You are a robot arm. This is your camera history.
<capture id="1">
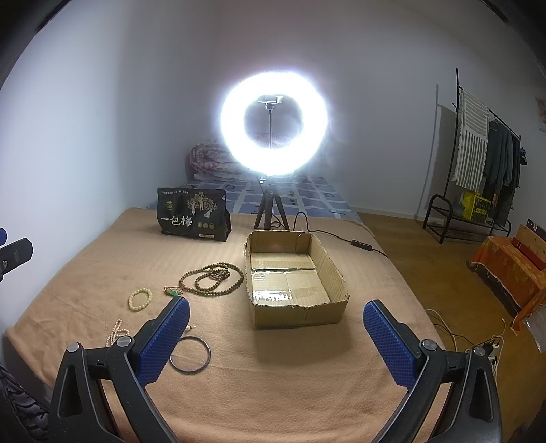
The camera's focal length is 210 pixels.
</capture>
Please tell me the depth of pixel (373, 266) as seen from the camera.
532 millimetres from the camera.
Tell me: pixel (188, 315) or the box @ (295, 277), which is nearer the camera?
Pixel (188, 315) is nearer the lens.
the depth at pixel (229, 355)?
It's roughly 284 millimetres from the lens.
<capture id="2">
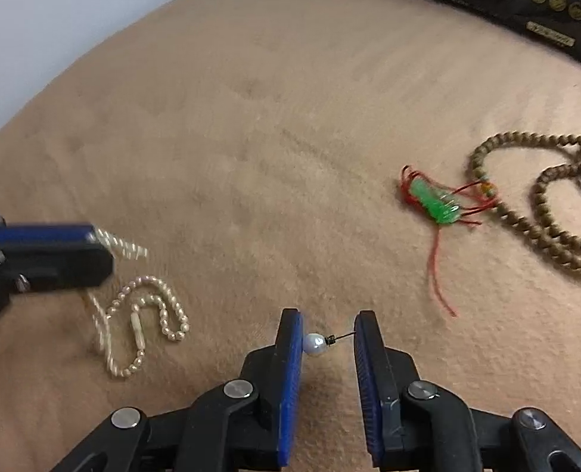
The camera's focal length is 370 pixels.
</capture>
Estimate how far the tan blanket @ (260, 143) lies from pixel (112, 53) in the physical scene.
Roughly 258 millimetres in a straight line.
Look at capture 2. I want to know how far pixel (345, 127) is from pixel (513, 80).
138 millimetres or so.
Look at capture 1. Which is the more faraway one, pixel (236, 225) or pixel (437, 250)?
Pixel (437, 250) is further.
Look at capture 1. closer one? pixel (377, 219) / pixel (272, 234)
Pixel (272, 234) is the nearer one.
